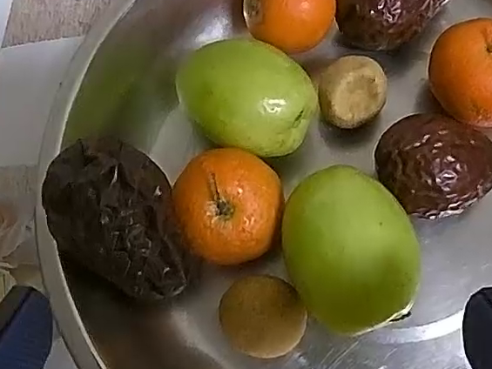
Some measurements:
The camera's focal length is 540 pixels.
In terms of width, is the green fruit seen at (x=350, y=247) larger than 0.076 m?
no
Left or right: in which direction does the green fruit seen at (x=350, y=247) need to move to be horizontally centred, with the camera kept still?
left
